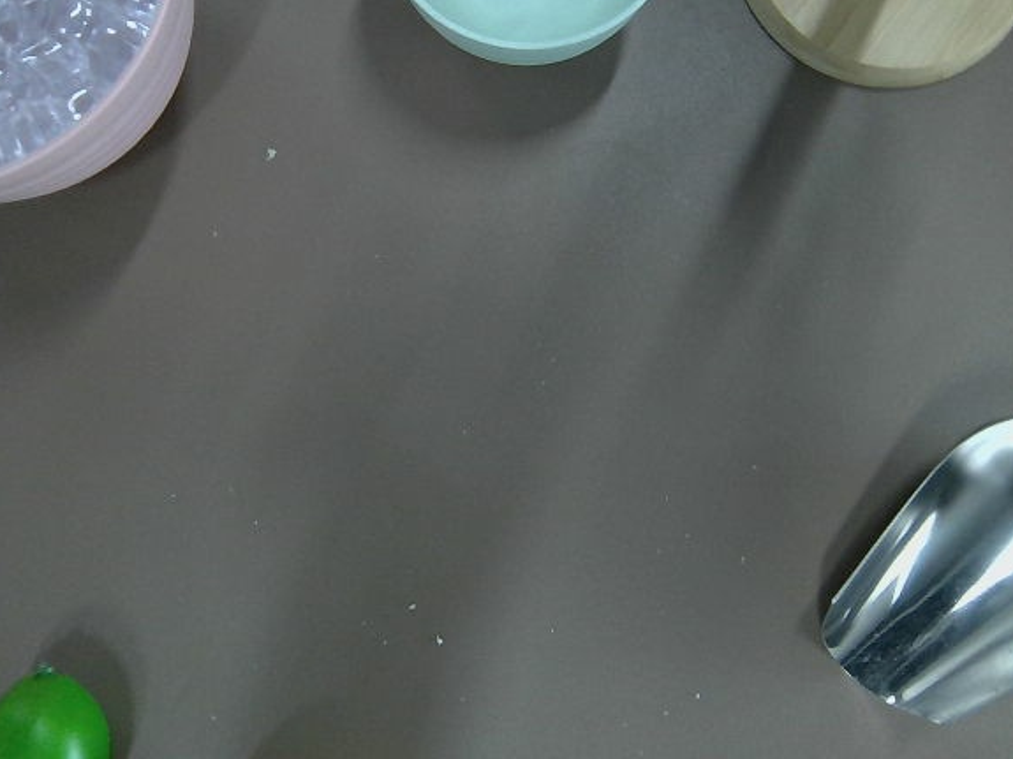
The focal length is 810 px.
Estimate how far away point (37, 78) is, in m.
0.354
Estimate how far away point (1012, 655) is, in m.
0.343
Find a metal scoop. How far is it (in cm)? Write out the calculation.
Location: (929, 626)
Edge pixels: (930, 474), (930, 717)
Apparent size = 717 − 474 = 243 px
True size ≈ 10.5 cm
Depth = focal length × true size ÷ apparent size = 810 × 10.5 ÷ 243 = 35.0 cm
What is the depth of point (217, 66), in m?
0.414
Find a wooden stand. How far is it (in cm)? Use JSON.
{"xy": [883, 0], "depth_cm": 40.1}
